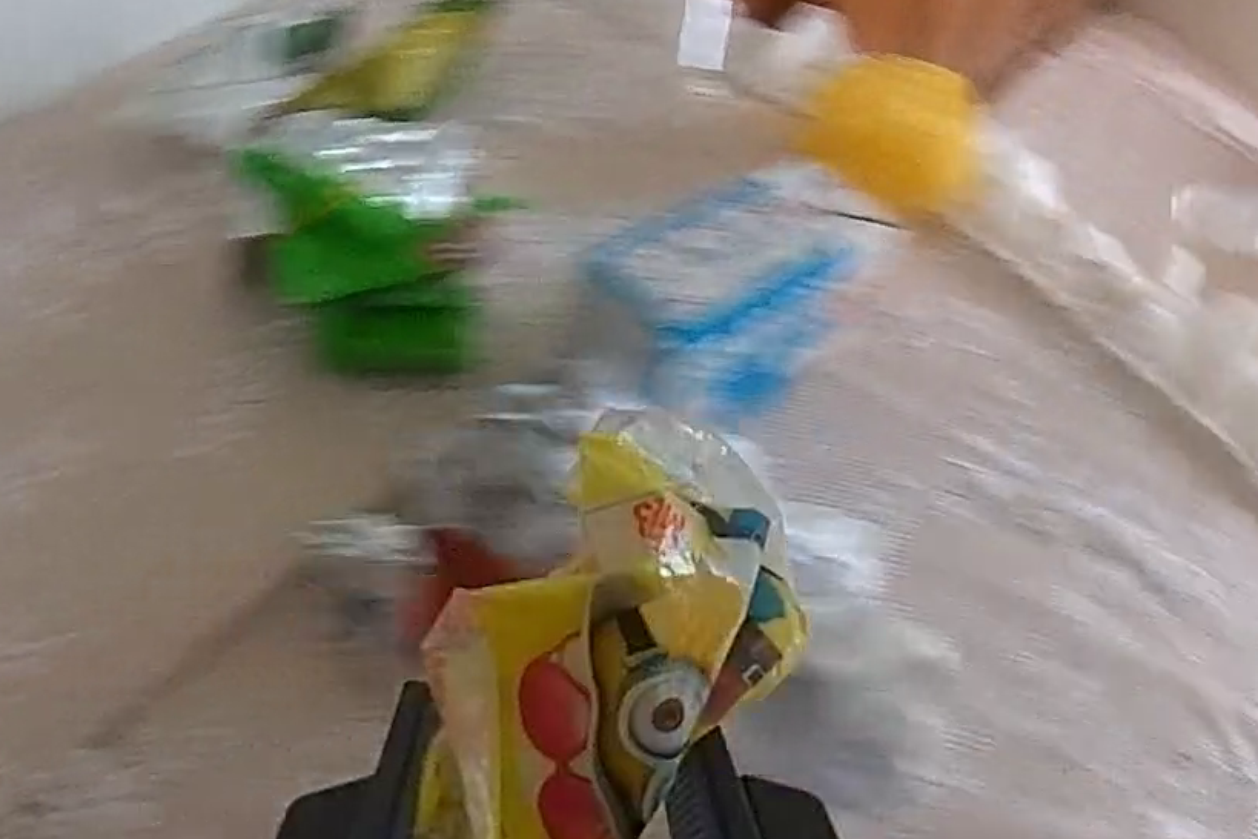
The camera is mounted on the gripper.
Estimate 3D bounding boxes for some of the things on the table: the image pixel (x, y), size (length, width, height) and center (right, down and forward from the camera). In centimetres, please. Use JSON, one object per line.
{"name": "blue and white package", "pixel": [708, 308], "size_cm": [9.1, 4.9, 6.2], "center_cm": [2.4, -2.6, 29.2]}

